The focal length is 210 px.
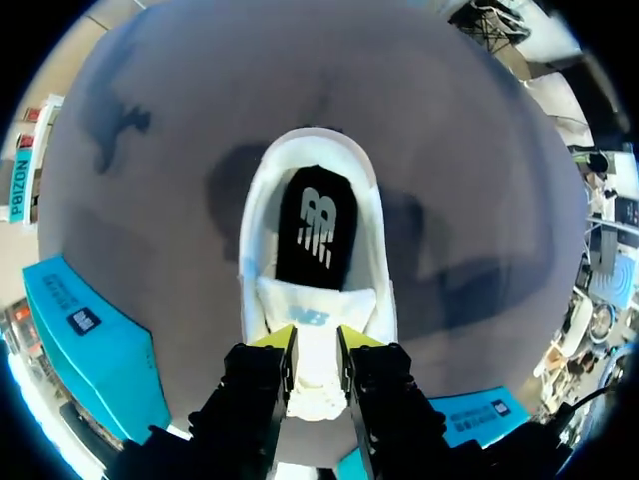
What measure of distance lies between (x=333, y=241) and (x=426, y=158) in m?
0.144

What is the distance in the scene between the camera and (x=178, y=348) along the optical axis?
0.224 m

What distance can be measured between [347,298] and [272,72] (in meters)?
0.235

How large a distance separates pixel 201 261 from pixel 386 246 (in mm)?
197

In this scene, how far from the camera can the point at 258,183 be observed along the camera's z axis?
0.349ft

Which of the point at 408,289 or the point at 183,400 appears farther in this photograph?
the point at 183,400

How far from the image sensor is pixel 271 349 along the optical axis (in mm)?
79

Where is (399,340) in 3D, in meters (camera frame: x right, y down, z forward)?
(0.102, 0.118, 0.229)

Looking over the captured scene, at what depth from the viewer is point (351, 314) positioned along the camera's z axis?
11.4 cm

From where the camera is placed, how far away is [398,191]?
0.199 m

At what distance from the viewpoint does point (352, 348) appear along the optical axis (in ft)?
0.267

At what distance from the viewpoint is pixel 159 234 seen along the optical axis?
0.197 metres

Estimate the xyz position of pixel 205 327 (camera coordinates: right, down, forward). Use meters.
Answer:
(-0.138, 0.101, 0.218)

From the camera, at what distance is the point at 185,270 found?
0.673 ft

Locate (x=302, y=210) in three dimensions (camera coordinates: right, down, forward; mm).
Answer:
(-12, -26, 156)

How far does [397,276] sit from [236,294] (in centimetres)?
17.5

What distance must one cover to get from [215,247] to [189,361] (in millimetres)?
184

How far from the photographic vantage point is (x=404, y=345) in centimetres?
23.2

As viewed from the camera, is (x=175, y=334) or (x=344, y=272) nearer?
(x=344, y=272)

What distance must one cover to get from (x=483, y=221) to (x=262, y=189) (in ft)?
0.855

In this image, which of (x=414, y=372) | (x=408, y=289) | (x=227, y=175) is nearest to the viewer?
(x=227, y=175)

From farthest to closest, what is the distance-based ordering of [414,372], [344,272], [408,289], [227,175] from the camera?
[414,372]
[408,289]
[227,175]
[344,272]
